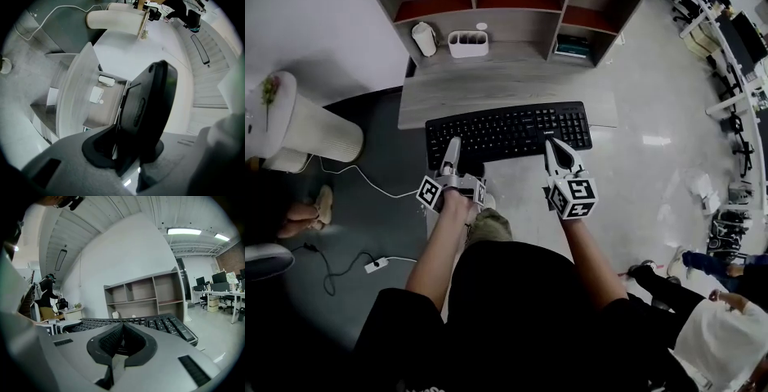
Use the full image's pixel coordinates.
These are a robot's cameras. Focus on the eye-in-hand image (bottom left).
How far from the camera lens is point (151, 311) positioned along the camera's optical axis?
0.64 metres

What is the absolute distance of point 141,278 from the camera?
1.820ft

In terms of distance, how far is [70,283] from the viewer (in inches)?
72.28

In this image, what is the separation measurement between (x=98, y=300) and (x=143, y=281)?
855mm

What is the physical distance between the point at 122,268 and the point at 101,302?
2.228 ft

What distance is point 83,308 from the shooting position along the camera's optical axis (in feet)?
4.36

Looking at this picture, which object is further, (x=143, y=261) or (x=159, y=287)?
(x=143, y=261)

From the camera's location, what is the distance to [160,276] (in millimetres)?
527

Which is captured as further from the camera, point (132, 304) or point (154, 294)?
point (132, 304)

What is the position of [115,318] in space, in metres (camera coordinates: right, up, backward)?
(-0.118, -0.345, -0.780)

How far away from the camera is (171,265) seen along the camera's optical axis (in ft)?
1.72

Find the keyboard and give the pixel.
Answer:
(168, 325)

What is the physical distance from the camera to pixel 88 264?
1216mm

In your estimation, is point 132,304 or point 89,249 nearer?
point 132,304

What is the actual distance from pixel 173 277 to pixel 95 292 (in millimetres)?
1254

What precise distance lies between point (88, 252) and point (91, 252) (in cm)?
17.5

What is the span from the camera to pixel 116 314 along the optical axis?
2.565 ft

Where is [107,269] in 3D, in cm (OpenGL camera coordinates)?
(-27.5, 43.2, -93.1)
